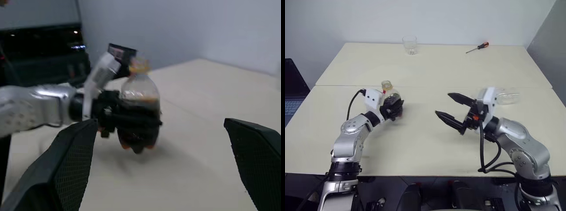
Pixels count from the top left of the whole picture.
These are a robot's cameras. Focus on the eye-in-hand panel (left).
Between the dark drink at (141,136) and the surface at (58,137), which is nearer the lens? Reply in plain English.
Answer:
Of the surface at (58,137) and the dark drink at (141,136), the camera is closer to the surface at (58,137).
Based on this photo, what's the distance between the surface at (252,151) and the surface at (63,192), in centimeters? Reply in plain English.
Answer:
The segment joining the surface at (252,151) and the surface at (63,192) has a length of 7.3 cm.
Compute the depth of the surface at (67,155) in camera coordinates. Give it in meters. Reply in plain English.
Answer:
Along the camera's viewing axis, the surface at (67,155) is 0.066 m out.
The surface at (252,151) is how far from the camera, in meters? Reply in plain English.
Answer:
The range from the camera to the surface at (252,151) is 0.078 m.
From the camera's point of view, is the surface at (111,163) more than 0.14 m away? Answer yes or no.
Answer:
Yes
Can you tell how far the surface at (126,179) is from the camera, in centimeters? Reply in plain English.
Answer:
The distance between the lens and the surface at (126,179) is 30.6 cm.
